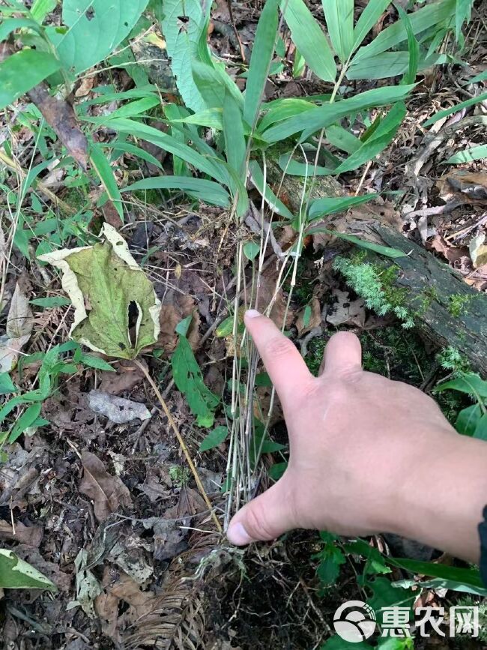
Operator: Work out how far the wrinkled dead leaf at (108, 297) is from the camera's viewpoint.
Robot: 49.1 centimeters
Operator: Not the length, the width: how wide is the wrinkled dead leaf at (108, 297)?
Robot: 6.9 centimeters
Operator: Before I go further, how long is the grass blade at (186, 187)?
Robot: 8.4 centimeters
